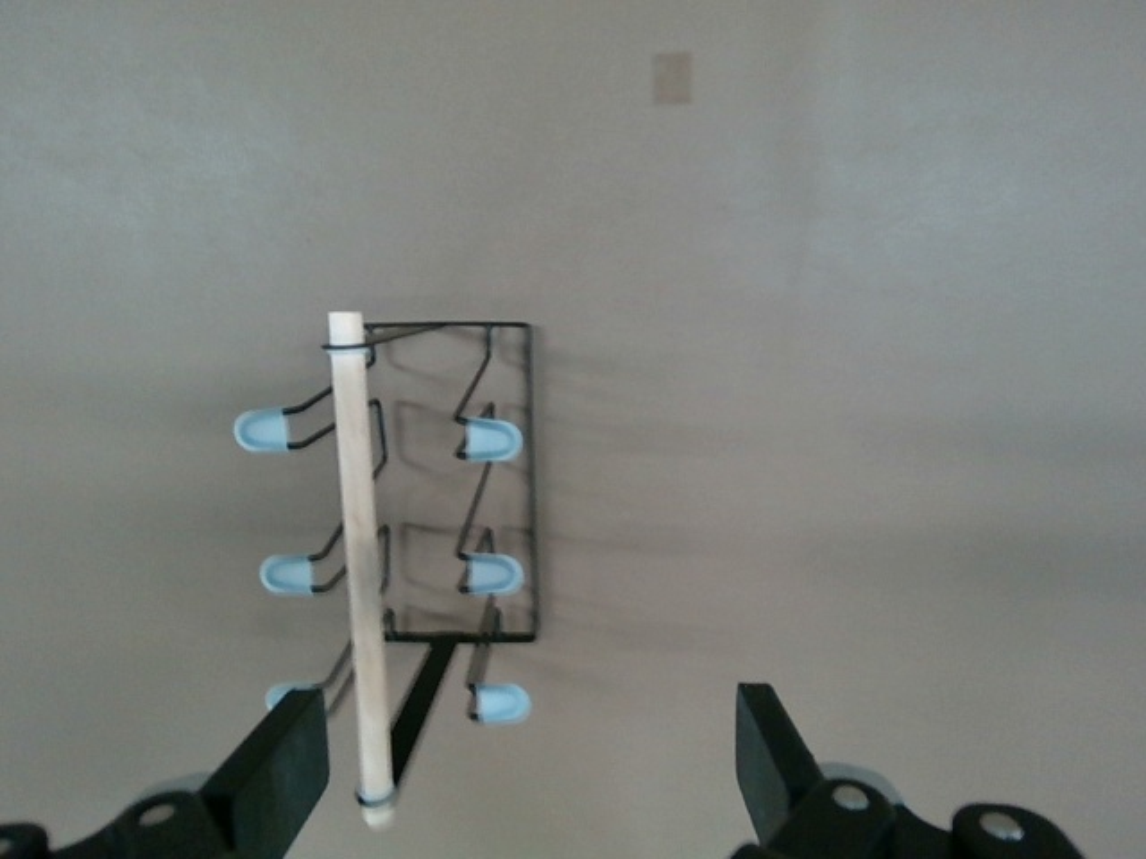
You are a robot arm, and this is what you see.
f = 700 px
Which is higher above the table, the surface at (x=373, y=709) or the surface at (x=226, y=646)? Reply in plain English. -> The surface at (x=373, y=709) is higher.
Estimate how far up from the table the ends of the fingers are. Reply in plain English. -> The drop is 31.6 cm.
